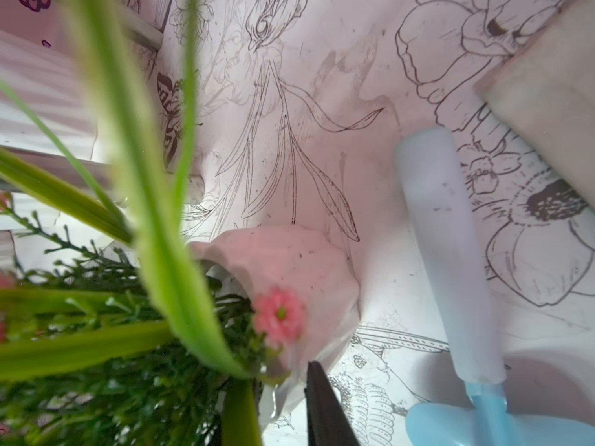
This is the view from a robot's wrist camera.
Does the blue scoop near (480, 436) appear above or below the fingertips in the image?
below
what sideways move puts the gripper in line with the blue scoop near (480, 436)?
right 81 mm
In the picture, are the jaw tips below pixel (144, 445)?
no
